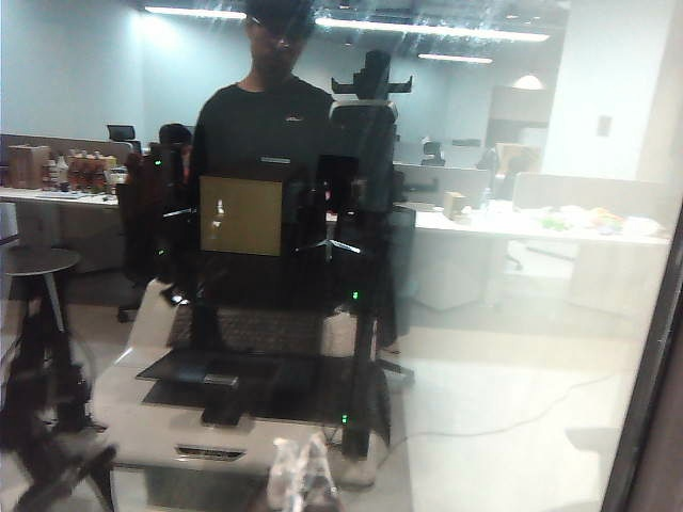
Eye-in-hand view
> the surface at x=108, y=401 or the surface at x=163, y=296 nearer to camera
The surface at x=108, y=401.
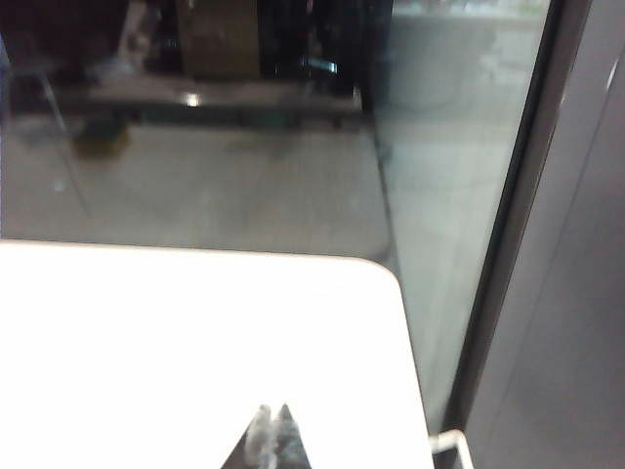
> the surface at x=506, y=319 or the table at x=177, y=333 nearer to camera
The table at x=177, y=333.
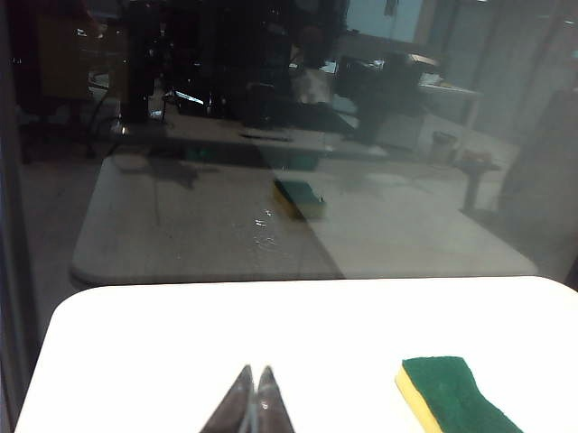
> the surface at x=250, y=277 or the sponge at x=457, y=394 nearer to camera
The sponge at x=457, y=394.
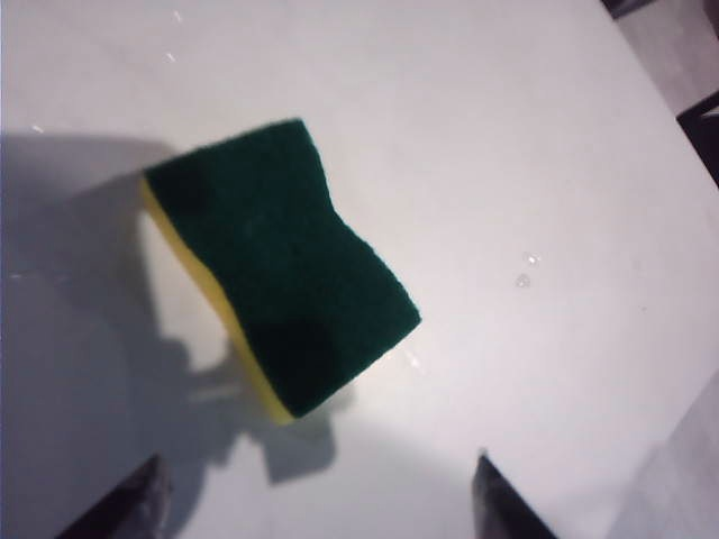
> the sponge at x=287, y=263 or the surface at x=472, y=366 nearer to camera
The sponge at x=287, y=263.
